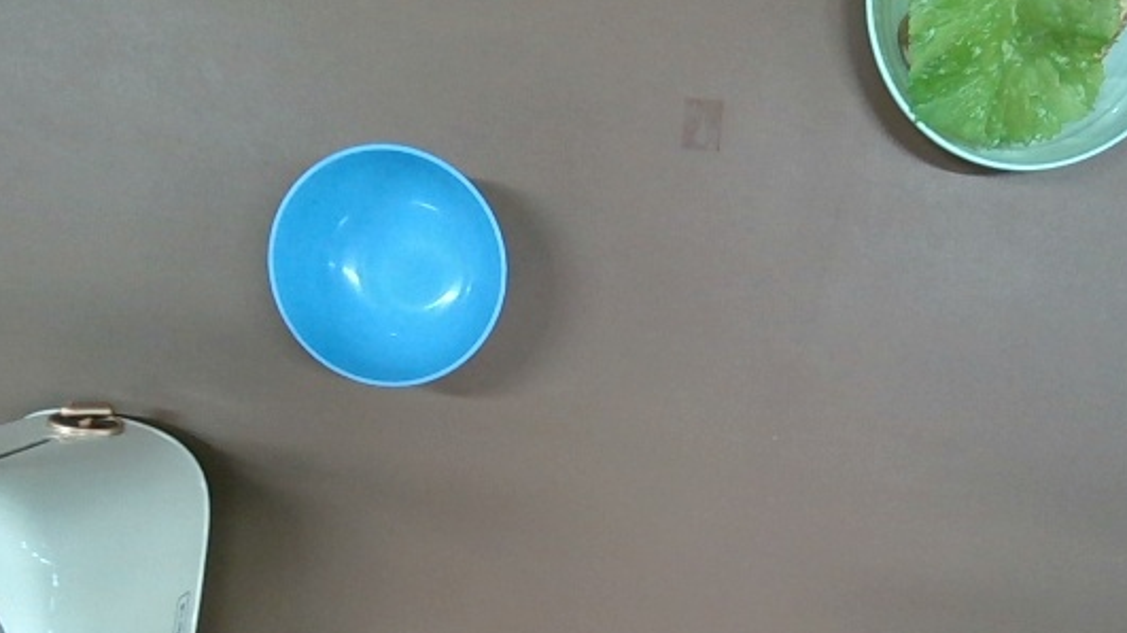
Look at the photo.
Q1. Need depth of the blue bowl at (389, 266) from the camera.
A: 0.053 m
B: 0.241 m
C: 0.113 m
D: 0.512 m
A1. D

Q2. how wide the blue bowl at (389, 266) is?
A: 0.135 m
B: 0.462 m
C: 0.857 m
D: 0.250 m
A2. A

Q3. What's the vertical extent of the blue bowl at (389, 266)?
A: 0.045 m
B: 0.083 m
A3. A

